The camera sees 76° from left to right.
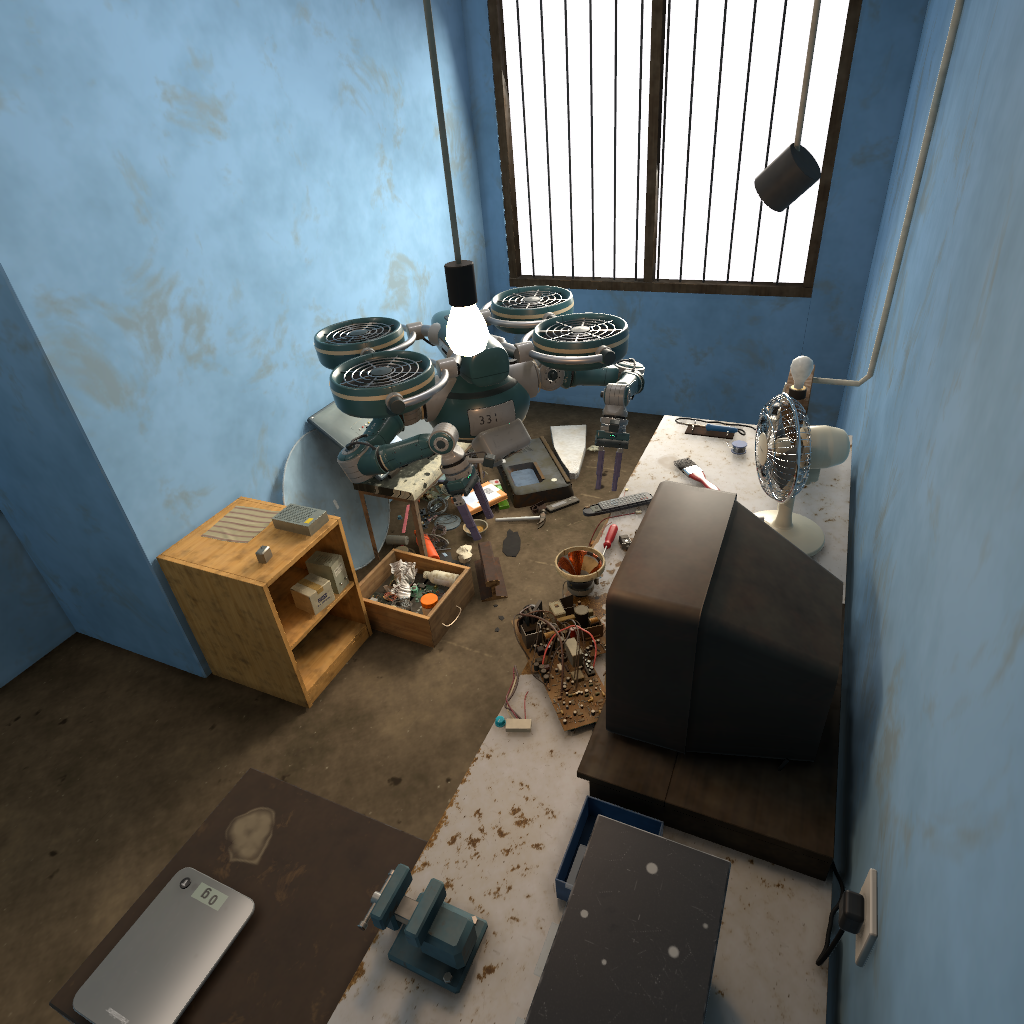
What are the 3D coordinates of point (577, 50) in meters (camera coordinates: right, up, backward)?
(0.326, 2.299, -3.227)

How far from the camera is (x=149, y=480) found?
2111 millimetres

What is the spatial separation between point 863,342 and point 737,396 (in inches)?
41.93

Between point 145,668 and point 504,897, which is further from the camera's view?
point 145,668

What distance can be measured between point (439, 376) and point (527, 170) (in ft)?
8.487

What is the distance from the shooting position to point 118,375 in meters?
1.958

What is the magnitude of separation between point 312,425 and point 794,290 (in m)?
2.492

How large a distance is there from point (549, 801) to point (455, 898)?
0.221 m

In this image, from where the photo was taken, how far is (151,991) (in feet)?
3.116

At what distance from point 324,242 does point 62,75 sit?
3.443 feet

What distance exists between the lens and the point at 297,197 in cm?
248.4

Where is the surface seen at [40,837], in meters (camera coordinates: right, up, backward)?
(-1.440, -0.994, -1.979)

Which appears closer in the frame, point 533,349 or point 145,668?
point 533,349

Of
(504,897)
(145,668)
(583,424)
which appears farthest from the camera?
(583,424)

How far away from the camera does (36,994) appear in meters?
1.623

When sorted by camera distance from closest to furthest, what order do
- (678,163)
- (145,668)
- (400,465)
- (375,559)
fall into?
(400,465), (145,668), (375,559), (678,163)

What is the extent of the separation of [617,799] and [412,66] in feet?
10.575

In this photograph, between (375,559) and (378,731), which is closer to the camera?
(378,731)

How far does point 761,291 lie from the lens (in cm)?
339.5

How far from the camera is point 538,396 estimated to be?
4.308 m

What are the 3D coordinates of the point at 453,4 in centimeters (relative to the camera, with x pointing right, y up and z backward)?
(-28.8, 250.0, -319.1)

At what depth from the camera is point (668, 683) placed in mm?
1031

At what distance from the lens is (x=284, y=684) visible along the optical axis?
7.508 ft
